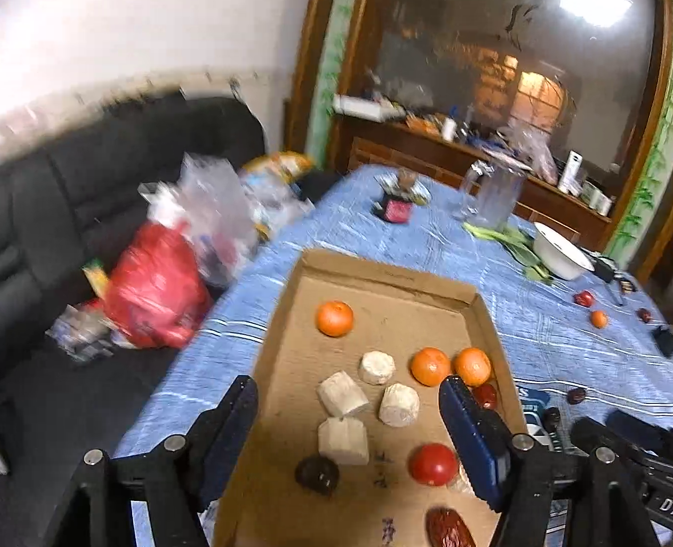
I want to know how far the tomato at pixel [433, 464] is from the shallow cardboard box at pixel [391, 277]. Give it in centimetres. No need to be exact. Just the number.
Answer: 20
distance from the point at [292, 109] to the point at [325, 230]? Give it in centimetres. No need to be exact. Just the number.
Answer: 120
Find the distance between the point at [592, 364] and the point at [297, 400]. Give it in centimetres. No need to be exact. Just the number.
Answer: 39
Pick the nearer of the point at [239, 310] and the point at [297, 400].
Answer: point at [297, 400]
